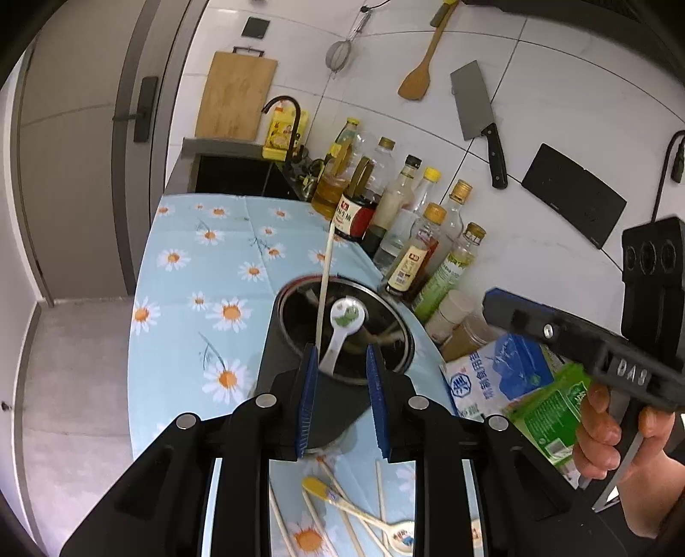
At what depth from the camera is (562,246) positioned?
11.73 inches

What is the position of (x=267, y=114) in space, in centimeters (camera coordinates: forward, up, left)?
(87.1, 69.2, 30.8)

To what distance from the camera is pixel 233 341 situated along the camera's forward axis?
319 mm

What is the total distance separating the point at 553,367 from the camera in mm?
284

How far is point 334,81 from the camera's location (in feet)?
2.71

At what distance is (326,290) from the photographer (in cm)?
22.1

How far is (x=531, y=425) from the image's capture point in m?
0.29

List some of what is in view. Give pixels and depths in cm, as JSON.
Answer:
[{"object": "cleaver", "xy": [475, 115], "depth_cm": 38.2}, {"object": "dark tap", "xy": [295, 128], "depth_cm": 84.0}, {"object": "daisy-print cloth", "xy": [205, 274], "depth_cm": 38.5}]

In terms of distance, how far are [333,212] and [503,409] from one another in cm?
59.9

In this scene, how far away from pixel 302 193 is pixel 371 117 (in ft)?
1.04

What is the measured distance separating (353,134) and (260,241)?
36.7 centimetres

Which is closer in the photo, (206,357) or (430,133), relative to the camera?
(206,357)

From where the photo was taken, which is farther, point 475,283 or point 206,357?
point 475,283

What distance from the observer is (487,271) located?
16.52 inches

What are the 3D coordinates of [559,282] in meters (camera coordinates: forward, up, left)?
(0.306, 0.006, -0.330)

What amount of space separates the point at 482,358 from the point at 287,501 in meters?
0.33

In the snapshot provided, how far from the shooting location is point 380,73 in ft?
1.98

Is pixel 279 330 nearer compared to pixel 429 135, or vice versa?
pixel 279 330
